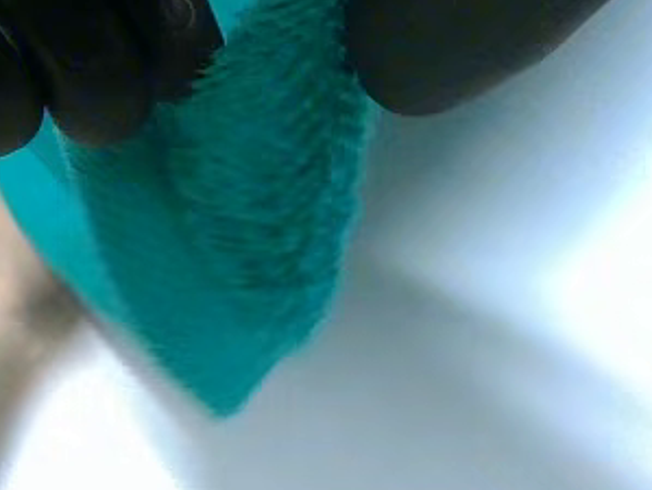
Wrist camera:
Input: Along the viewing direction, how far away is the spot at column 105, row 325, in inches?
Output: The camera is 10.6 inches from the spot at column 105, row 325.
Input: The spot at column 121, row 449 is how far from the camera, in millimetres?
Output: Estimated at 246 millimetres.
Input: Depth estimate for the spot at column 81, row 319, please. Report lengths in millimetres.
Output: 275 millimetres or so.
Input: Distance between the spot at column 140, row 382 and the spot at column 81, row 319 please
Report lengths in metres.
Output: They're about 0.035 metres apart.
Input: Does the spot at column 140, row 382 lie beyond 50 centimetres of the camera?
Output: No.
